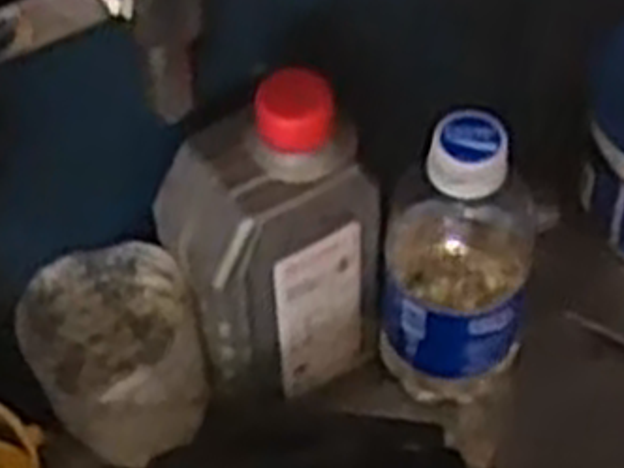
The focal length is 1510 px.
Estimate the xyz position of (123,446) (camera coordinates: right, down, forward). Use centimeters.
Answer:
(-8.4, 9.5, 67.4)

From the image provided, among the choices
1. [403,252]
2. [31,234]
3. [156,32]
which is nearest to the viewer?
[156,32]

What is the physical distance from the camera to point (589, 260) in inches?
28.83

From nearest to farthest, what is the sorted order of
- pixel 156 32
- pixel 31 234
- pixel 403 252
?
pixel 156 32, pixel 31 234, pixel 403 252

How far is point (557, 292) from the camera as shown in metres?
0.722

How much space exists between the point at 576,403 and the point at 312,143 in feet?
0.663

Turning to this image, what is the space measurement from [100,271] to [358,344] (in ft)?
0.388

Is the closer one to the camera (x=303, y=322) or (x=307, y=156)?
(x=307, y=156)

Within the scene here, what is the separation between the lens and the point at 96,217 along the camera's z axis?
2.002ft

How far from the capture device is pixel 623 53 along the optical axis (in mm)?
693

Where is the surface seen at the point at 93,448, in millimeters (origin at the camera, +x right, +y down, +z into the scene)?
(-98, 96, 675)

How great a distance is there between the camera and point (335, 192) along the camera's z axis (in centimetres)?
58.5

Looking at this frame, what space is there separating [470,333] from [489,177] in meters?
0.088

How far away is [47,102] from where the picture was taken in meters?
0.544

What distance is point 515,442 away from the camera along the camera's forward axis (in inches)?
26.91

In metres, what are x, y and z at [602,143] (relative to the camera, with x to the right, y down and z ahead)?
(0.133, -0.041, 0.695)

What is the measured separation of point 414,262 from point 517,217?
0.053 m

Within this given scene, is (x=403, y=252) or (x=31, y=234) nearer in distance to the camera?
(x=31, y=234)

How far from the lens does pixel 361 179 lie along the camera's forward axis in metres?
0.590

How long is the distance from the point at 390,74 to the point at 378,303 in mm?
99

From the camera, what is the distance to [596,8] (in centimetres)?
66.9

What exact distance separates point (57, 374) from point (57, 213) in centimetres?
9.3
